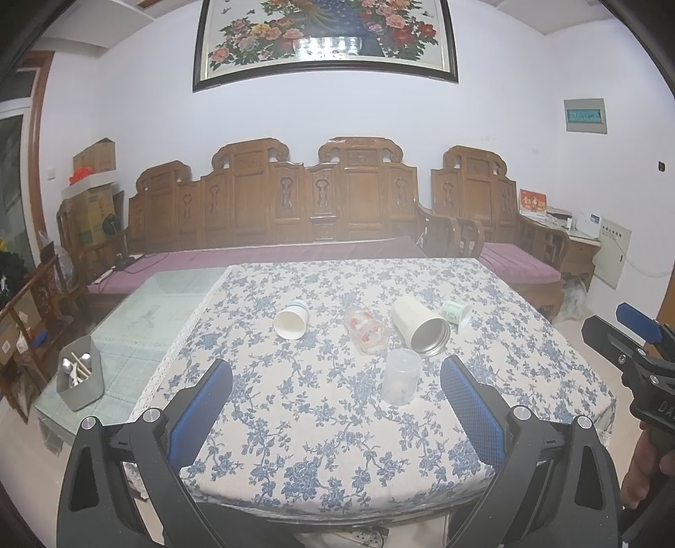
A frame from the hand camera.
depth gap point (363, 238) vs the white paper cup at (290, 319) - 103.1cm
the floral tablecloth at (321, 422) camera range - 36.3cm
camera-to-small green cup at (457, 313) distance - 55.2cm
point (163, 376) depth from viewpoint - 42.3cm
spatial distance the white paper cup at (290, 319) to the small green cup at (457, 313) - 37.6cm
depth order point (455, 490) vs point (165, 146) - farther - Point (165, 146)
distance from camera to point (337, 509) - 24.0cm
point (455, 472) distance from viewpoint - 26.3cm
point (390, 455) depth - 30.4cm
